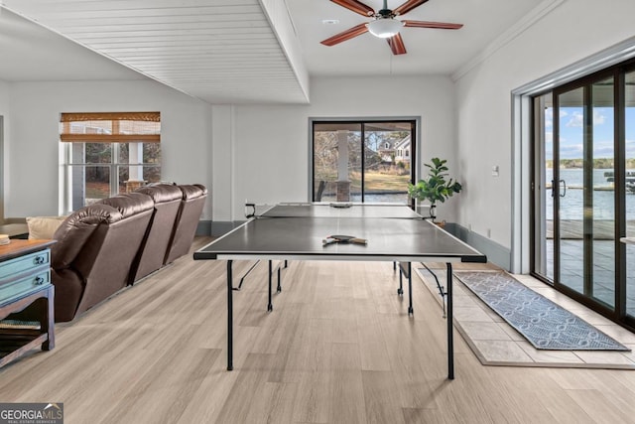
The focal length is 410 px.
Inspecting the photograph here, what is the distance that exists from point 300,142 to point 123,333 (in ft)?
15.8

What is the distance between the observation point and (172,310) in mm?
3307

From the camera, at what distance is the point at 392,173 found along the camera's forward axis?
727 cm

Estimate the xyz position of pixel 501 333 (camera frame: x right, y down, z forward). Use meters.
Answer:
(1.26, 0.83, 2.84)

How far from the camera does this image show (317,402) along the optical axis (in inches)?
76.7

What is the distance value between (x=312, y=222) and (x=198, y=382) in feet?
4.39

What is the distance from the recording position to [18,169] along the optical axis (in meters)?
7.40

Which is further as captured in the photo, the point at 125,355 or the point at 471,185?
the point at 471,185

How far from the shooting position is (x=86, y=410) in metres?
1.87

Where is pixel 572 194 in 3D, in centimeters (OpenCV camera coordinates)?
(229, -16, 371)

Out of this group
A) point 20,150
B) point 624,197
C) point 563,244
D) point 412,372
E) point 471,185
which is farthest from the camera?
point 20,150

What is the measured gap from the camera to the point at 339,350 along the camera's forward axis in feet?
8.37

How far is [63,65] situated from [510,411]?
7.17 m

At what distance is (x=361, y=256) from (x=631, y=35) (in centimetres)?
241

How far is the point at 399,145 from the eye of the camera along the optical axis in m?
7.20

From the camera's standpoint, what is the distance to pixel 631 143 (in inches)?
116

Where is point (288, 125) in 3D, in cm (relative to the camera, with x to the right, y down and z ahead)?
(-50, -148, 709)

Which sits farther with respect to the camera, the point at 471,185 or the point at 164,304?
the point at 471,185

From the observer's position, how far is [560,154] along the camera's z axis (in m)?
3.91

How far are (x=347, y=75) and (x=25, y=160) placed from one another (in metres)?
5.89

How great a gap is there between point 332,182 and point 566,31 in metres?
4.33

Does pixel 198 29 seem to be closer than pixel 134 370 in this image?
No

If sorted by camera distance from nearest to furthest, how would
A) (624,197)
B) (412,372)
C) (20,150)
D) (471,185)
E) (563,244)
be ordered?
(412,372)
(624,197)
(563,244)
(471,185)
(20,150)
